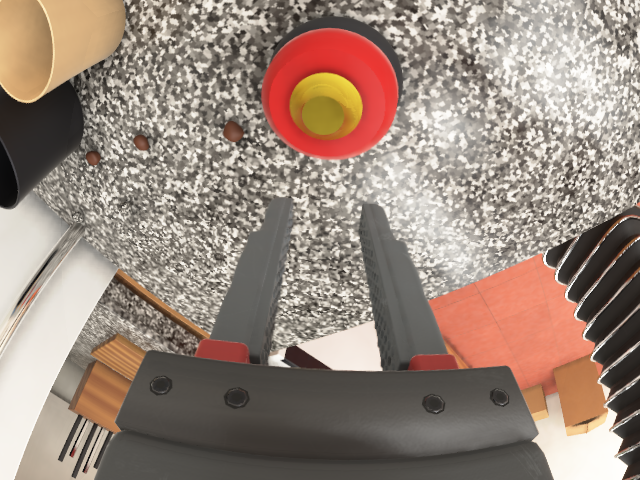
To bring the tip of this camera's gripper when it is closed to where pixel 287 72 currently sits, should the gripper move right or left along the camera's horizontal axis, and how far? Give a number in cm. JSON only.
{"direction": "left", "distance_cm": 2.3}

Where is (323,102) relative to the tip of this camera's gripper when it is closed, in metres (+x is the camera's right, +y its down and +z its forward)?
(-0.001, -0.063, 0.004)

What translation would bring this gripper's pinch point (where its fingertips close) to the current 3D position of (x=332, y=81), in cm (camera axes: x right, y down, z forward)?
(0.4, -7.7, 0.5)

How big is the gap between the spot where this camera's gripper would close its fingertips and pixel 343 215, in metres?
0.158

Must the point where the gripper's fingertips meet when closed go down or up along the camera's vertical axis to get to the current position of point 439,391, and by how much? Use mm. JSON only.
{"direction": "down", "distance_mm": 43}

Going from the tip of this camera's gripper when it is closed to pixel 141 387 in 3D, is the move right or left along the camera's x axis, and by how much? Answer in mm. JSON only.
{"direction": "left", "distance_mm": 37}

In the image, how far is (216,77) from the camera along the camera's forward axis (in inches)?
9.52

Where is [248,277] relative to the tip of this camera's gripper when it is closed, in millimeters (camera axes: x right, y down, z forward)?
(-26, 25, -65)

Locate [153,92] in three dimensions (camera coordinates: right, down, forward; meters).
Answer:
(-0.152, -0.134, 0.253)

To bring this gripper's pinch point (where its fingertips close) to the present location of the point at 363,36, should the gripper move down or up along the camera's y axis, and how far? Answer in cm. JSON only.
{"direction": "up", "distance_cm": 12.6}

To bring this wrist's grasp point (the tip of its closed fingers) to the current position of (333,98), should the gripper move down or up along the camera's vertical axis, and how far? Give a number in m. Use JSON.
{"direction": "up", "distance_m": 0.065}

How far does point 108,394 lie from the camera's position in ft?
2.544

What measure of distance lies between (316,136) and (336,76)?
41 millimetres

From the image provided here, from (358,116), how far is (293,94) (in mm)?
41

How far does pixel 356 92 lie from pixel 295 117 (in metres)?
0.040

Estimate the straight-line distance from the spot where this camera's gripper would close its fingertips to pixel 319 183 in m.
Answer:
0.141

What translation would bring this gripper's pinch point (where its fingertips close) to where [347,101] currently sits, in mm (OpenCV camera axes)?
(12, -67, 9)

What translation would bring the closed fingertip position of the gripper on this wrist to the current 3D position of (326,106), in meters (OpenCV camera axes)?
(0.000, -0.062, 0.005)

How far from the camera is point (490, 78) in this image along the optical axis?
21.2 cm

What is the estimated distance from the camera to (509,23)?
179 millimetres
